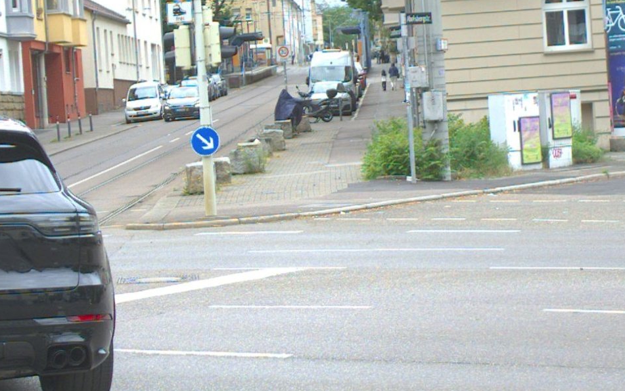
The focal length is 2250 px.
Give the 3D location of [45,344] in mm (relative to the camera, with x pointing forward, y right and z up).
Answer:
(11165, -1326, -736)

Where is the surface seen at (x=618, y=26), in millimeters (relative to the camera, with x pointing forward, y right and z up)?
(53899, 7281, 3992)

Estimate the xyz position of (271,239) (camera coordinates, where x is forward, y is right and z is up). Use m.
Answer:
(27.08, -0.49, -0.53)

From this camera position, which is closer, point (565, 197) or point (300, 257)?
point (300, 257)

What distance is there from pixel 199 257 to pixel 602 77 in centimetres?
3079

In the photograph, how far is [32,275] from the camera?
36.4ft

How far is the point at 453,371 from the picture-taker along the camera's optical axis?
13.9 metres

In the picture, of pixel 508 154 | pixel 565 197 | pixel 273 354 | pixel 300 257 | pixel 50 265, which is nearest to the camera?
pixel 50 265

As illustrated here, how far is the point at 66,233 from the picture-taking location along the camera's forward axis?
11.2m

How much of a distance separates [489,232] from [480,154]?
1471 centimetres

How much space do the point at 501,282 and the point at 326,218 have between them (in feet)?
35.1

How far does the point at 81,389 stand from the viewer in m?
12.3

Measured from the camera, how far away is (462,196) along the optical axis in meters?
34.5

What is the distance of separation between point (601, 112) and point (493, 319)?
32210 millimetres

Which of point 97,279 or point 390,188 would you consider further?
point 390,188

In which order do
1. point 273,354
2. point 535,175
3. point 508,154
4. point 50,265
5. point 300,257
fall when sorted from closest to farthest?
1. point 50,265
2. point 273,354
3. point 300,257
4. point 535,175
5. point 508,154

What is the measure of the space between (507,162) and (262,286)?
21.8 meters

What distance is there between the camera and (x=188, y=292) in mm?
19627

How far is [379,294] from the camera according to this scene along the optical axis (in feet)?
62.6

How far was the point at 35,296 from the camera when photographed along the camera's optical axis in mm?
11051

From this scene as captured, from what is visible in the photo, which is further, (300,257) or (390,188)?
(390,188)

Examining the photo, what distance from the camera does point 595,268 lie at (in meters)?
21.4

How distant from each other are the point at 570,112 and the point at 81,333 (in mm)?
33122
